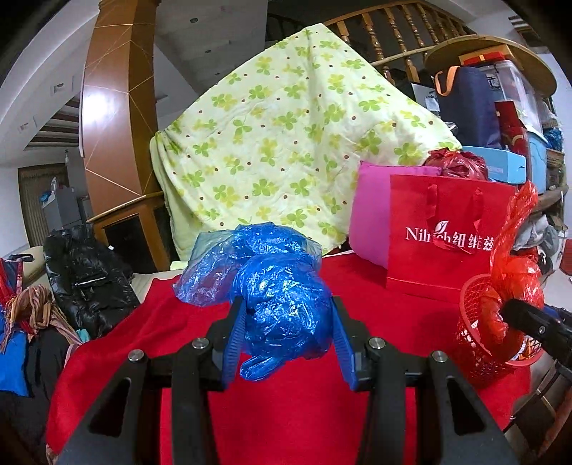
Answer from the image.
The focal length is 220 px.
| range to the blue bag located at (282, 308) | 4.0 inches |
| measured depth of the spot at (133, 220) | 34.8 inches |
| camera depth of the spot at (386, 240) | 25.4 inches |
| point-to-point distance the spot at (362, 241)–the blue bag located at (282, 308) | 29.1 inches |
| farther from lens, the spot at (173, 309) or the spot at (174, 214) | The spot at (174, 214) |
| the spot at (362, 241) distance from viewpoint | 30.7 inches |
| the spot at (183, 76) minus the spot at (303, 155) depth | 54.1 inches |
